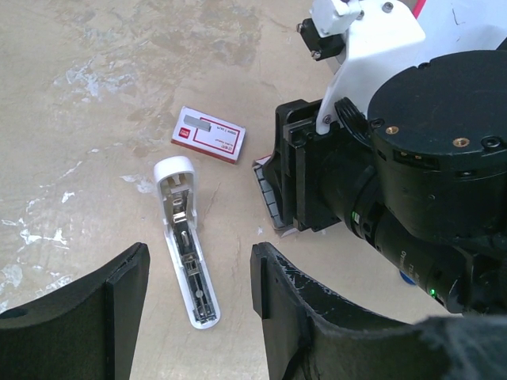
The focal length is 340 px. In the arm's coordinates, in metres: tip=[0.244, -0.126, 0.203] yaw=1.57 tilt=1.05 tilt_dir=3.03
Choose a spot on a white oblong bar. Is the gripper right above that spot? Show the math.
White oblong bar: at (186, 241)
Where the gripper would land: (177, 258)
Error right in the image ≈ 0.007 m
Error up in the image ≈ 0.015 m
Image right, in the arm's axes = (cos(yaw), sin(yaw)) = (cos(1.57), sin(1.57)) = (0.001, 1.000)
Image up, in the arm's axes = (-sin(yaw), cos(yaw)) = (-1.000, 0.001)
Move = error right × image right + error up × image up = 0.007 × (0.001, 1.000) + 0.015 × (-1.000, 0.001) = (-0.015, 0.007) m
Target = tip + move = (0.244, -0.126) + (-0.015, 0.007) = (0.229, -0.119) m
Length of the move = √((-0.015)² + 0.007²) = 0.017 m
Lined up (within 0.02 m)? 0.017 < 0.02, so yes
